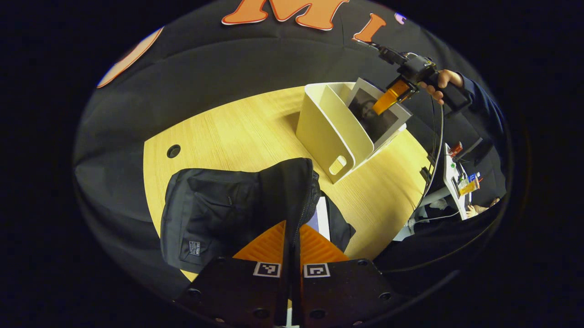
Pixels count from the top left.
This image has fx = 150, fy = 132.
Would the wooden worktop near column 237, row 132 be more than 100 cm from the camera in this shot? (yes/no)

no

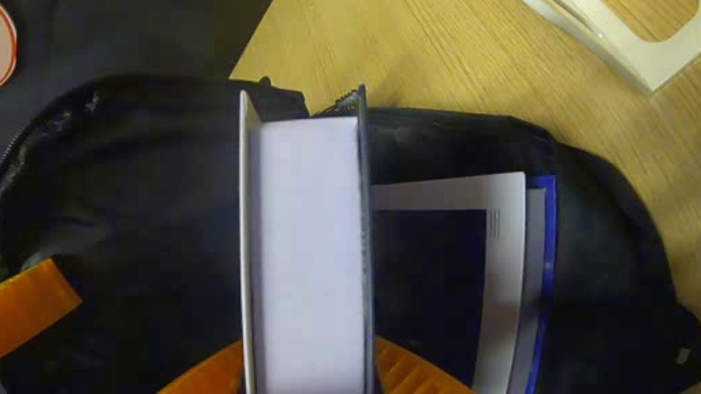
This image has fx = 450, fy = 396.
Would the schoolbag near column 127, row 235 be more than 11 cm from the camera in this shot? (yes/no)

yes

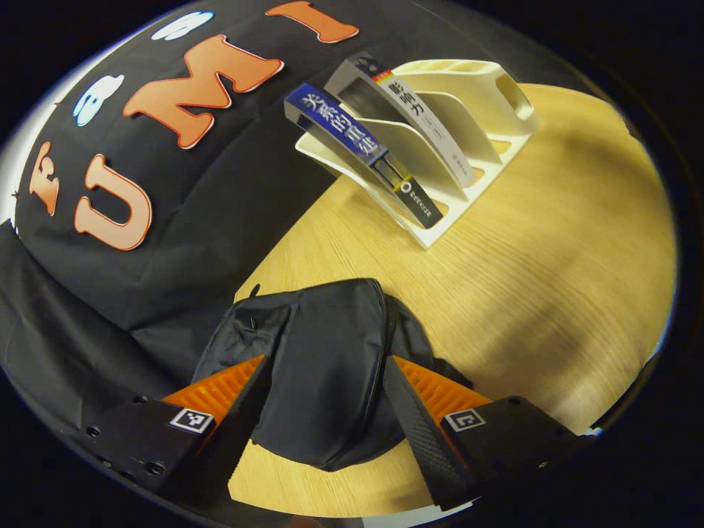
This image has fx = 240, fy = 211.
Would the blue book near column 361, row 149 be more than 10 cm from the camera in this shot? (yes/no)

yes

